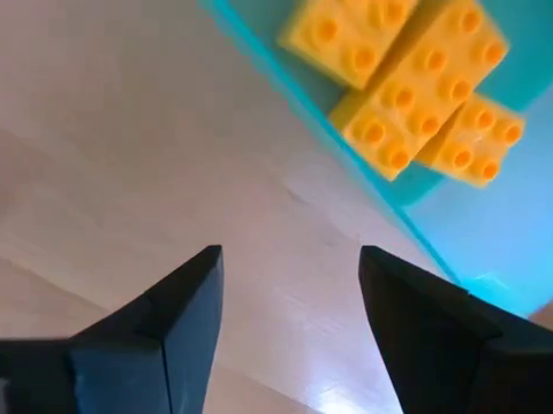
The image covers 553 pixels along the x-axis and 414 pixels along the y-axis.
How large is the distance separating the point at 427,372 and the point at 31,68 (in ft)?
0.483

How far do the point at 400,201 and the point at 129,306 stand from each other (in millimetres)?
150

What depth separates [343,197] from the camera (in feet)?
0.586

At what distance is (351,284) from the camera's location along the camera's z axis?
0.201 m

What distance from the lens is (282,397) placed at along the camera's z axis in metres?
0.220

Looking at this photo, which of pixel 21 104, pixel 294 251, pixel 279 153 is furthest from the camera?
pixel 294 251

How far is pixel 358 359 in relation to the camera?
225 mm

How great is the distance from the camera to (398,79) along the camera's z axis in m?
0.137

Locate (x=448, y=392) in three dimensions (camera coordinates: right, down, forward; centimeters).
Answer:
(3.1, 3.4, 6.9)

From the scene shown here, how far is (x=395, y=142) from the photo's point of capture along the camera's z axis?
0.147 meters

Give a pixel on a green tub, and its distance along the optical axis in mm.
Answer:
(528,173), 205 mm

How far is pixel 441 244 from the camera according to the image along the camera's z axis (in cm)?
20.7

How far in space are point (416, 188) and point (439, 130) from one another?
40 millimetres

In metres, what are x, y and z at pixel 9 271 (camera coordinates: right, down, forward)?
(-0.110, 0.027, 0.146)

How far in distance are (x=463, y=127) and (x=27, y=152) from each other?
168mm

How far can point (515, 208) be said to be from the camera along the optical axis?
21.2 cm

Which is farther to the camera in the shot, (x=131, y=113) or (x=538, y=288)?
(x=538, y=288)

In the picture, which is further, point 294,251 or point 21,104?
point 294,251
